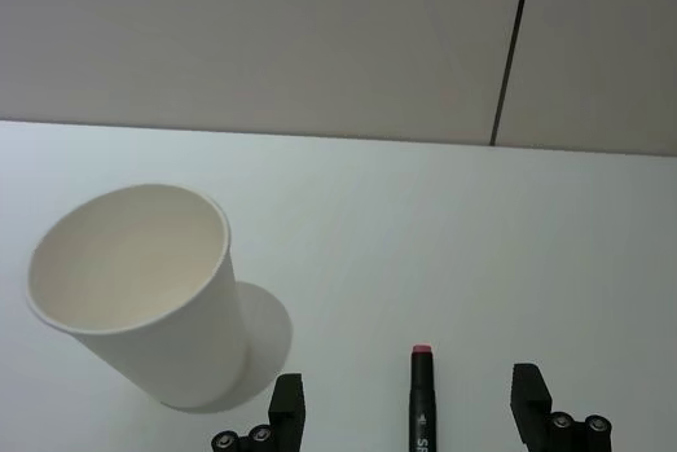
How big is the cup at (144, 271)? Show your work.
True span: about 11.9 cm
Edges: (64, 217), (248, 343)
Span in the image = sqrt((248 - 64)^2 + (343 - 217)^2) = 223 px
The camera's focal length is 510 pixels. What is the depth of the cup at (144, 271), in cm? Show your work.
Depth = focal length * true span / span in the image = 510 * 11.9 / 223 = 27.2 cm
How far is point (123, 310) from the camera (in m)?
0.282
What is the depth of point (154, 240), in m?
0.277
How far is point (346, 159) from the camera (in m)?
0.443
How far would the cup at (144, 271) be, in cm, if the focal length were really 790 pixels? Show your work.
Depth = focal length * true span / span in the image = 790 * 11.9 / 223 = 42.2 cm
